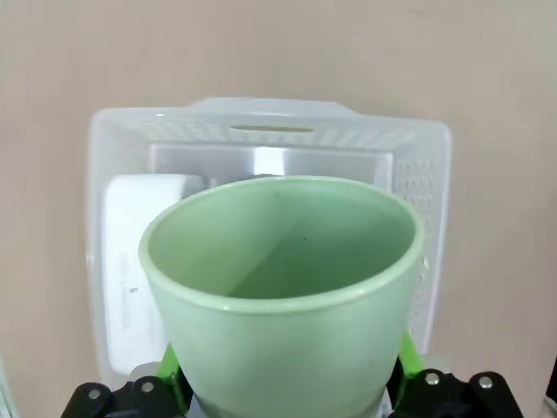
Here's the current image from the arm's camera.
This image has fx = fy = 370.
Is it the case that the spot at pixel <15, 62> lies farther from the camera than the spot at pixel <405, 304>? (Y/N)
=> Y
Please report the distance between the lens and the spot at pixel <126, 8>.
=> 26.3 cm
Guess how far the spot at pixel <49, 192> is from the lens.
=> 27.2 cm
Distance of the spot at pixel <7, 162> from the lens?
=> 27.0 cm
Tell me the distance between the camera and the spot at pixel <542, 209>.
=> 27.6 cm
